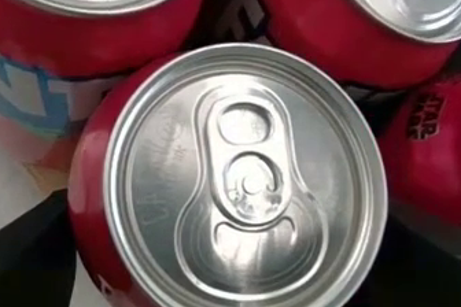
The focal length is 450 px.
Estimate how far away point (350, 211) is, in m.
0.088
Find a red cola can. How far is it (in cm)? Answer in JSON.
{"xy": [227, 196], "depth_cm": 8.3}
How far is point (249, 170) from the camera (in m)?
0.086
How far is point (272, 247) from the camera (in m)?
0.084
